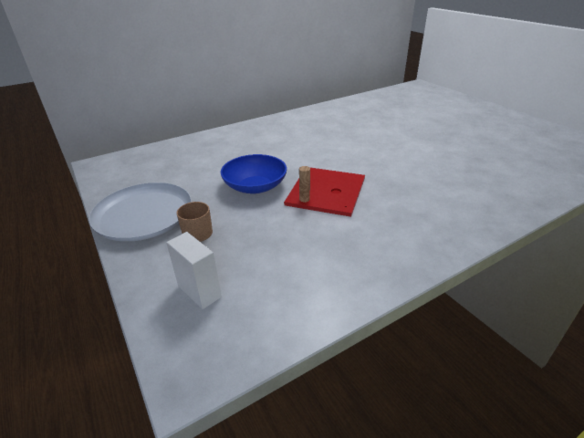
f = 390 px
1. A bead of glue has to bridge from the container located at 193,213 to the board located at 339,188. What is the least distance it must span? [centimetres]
Around 14.1 centimetres
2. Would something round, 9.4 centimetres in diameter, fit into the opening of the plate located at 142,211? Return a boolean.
True
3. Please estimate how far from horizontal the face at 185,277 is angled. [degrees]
Around 90°
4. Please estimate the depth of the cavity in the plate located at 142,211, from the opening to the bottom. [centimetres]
Around 1.6 centimetres
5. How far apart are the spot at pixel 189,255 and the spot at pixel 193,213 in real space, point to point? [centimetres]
Around 19.0 centimetres
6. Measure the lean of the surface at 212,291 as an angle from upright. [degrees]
Around 0°
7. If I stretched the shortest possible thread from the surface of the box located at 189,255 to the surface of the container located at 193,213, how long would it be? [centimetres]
Around 7.7 centimetres
